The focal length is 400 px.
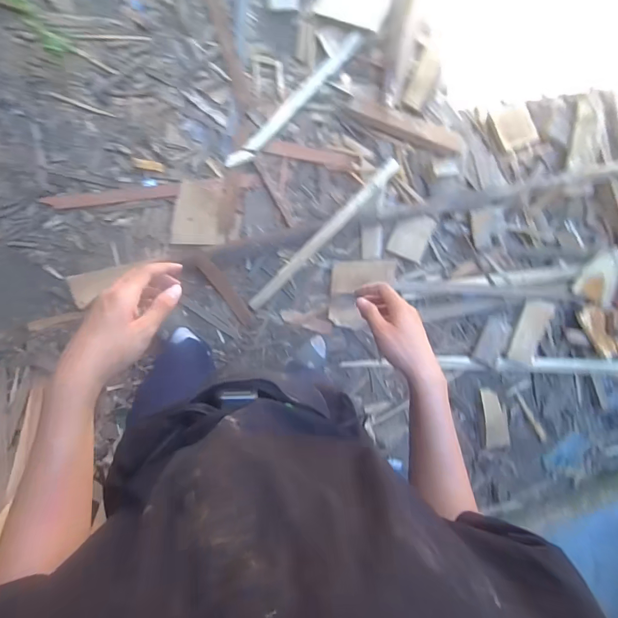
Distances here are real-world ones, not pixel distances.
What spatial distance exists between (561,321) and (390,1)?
140.5 centimetres

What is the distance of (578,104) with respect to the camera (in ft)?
4.98

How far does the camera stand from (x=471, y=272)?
154.5 centimetres

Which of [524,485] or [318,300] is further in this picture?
[524,485]

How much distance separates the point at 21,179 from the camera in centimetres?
143.1

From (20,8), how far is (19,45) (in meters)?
0.12

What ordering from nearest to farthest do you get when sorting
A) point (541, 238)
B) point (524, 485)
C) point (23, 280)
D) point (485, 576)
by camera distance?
point (485, 576)
point (23, 280)
point (541, 238)
point (524, 485)

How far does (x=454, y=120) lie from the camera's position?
4.886ft

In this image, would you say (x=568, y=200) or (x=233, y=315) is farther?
(x=568, y=200)

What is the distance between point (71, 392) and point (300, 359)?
1189 millimetres

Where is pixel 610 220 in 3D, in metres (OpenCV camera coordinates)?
(1.225, -0.360, 1.611)

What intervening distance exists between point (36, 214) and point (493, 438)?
2.05 meters

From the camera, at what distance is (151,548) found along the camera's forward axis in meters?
0.27

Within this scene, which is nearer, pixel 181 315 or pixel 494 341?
pixel 181 315

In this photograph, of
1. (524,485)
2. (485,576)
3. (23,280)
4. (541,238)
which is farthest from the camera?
(524,485)

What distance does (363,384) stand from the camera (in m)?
1.59

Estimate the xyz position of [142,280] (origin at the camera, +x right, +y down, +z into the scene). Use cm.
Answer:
(-18.1, -3.1, 43.3)

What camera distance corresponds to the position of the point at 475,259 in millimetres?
1539

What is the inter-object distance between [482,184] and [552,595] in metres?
1.49

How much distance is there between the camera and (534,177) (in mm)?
1550

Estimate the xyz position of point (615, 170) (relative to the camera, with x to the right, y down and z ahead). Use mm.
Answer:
(1209, -545, 1563)

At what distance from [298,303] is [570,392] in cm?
129.2

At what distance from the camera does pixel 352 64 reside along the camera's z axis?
58.51 inches
